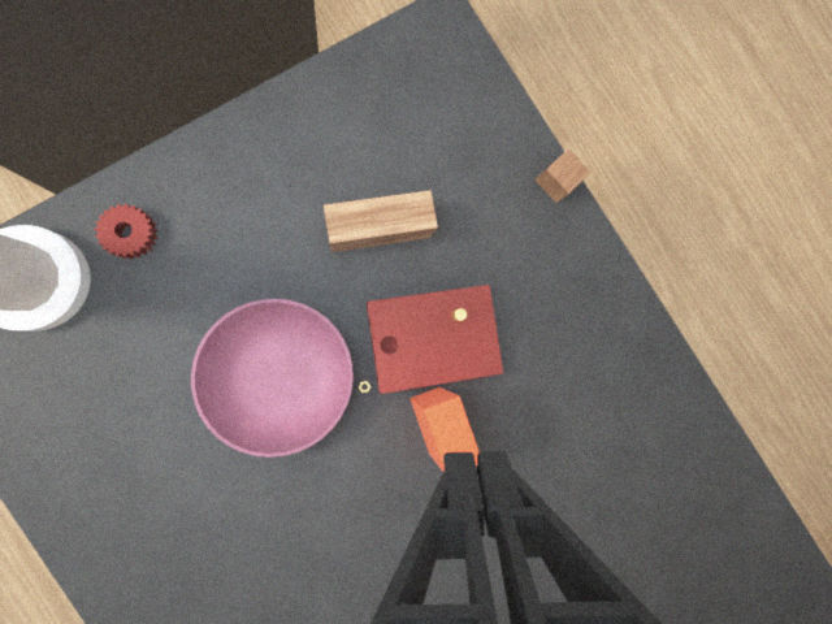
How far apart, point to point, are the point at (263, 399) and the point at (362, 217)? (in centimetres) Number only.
18.8
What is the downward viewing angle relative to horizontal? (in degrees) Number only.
81
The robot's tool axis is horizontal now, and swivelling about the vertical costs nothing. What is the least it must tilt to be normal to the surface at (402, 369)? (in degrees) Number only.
90
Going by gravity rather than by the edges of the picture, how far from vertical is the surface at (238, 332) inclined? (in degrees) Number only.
51
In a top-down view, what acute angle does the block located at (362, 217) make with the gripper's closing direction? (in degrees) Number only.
9
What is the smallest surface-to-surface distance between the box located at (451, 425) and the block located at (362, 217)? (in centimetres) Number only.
14.6
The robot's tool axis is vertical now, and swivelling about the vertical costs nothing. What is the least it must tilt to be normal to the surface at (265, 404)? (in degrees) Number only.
0
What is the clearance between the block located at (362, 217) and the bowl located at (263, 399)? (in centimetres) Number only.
5.7
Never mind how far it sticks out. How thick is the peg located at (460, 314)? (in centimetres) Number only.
1.1
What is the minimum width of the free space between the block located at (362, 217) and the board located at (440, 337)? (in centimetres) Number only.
5.3
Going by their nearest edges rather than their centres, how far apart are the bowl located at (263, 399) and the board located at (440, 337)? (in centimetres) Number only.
2.5
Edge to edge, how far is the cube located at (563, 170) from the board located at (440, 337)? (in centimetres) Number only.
11.6
